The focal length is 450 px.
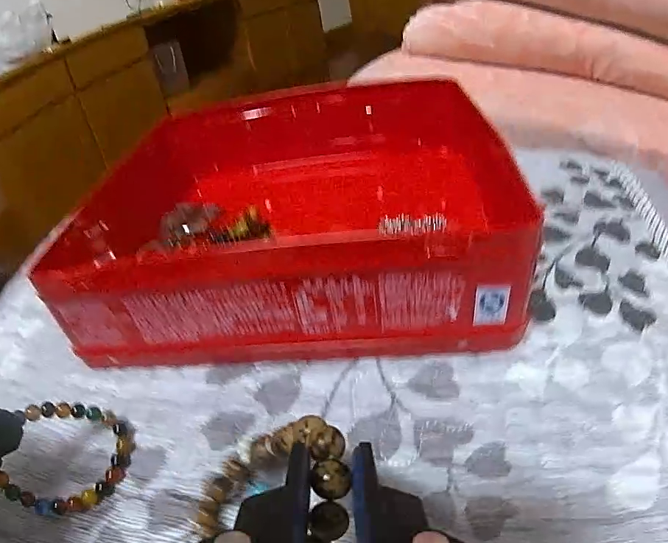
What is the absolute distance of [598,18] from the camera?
0.635m

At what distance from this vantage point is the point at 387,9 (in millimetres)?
3384

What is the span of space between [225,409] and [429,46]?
33.38 inches

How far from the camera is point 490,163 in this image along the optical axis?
25.5cm

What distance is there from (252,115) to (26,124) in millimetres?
1333

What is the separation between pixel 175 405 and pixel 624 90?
87.9 centimetres

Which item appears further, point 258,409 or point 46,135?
point 46,135

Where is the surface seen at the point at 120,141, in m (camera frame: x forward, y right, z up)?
(1.575, -0.815, 0.532)

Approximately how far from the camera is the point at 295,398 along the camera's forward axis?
197mm

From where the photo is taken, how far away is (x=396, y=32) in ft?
11.440

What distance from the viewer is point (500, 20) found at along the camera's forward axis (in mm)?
715

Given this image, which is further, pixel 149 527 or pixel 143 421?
pixel 143 421

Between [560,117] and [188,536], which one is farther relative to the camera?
[560,117]

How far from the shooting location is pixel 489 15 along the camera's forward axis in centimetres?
72.2

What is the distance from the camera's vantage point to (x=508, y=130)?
0.640 m

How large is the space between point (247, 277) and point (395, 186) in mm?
186

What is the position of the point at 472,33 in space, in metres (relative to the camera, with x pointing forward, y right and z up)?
(0.753, 0.258, 0.465)

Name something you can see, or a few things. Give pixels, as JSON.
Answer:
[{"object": "multicoloured bracelet", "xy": [75, 458]}]
